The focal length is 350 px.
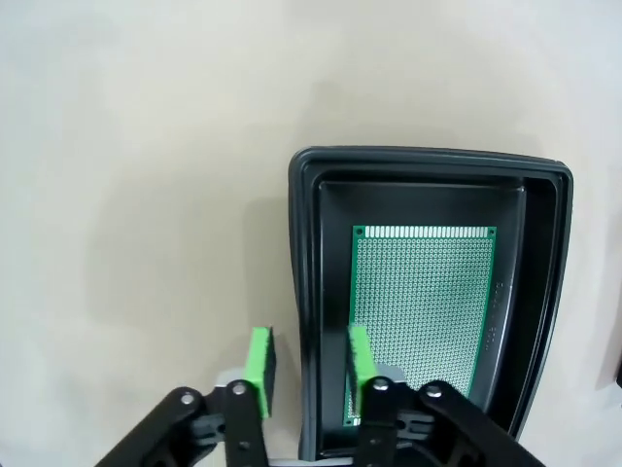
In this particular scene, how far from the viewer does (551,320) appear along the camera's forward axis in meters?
0.153

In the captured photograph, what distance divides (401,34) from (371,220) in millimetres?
98

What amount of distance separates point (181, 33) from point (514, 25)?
18.8 cm

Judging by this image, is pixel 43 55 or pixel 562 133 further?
pixel 562 133

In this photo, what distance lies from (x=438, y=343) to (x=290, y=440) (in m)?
0.107

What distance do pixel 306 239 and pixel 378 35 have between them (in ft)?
0.360

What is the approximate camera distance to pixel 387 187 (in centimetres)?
16.7

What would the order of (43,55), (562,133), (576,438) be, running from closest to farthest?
1. (43,55)
2. (562,133)
3. (576,438)

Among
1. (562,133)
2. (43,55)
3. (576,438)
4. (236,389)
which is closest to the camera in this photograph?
(236,389)

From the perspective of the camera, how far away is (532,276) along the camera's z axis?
0.166 meters

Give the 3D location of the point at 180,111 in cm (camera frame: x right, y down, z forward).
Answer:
(-6.4, -6.1, 15.4)

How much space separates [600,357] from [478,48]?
25.4 centimetres

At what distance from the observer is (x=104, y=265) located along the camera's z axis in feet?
0.539

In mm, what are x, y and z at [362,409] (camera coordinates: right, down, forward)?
(15, 51, 96)

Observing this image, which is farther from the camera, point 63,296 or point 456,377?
point 456,377

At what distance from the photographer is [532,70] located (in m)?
0.162

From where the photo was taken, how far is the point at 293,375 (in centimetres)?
18.3

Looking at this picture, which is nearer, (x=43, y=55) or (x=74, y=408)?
(x=43, y=55)

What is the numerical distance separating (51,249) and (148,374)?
9.1 cm

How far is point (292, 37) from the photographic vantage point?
0.152 m

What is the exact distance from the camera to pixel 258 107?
0.157 metres

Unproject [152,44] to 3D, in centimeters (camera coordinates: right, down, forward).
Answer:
(-8.1, -9.9, 14.7)

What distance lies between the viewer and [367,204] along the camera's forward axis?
0.550 feet
